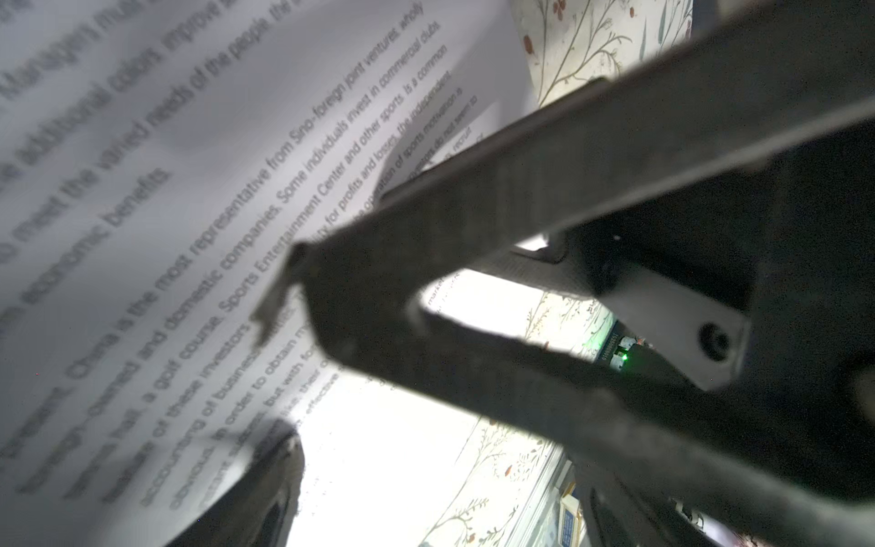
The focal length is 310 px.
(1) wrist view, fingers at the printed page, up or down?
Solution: Up.
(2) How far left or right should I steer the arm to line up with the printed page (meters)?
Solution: 0.048m to the left.
